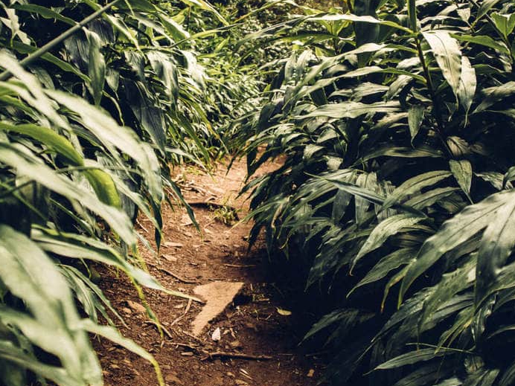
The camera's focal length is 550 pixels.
### In the real world, how long is the twig on ground at x=236, y=355?
1: 2.2 ft
2: 0.4 ft
3: 0.7 ft
4: 1.2 ft
3

### For my lab report, what is the width of the debris on trail at x=213, y=303?
1: 0.5 ft
2: 0.3 ft
1

